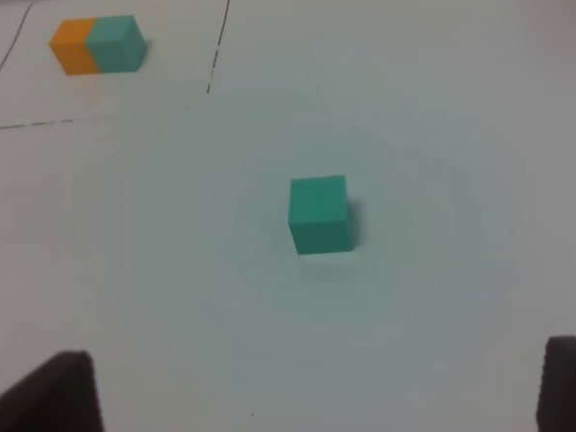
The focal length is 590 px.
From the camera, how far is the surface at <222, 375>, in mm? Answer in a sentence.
It's about 378 mm away.
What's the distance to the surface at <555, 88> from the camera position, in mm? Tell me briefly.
497 mm, roughly.
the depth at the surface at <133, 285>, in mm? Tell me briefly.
About 439 mm from the camera.
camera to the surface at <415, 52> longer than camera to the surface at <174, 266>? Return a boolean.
True
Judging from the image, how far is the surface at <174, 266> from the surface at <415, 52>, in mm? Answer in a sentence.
They're about 307 mm apart.
